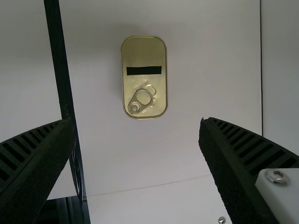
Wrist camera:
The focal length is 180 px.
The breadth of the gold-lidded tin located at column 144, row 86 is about 5.6 centimetres.
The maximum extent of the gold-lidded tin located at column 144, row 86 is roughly 10.0 centimetres.
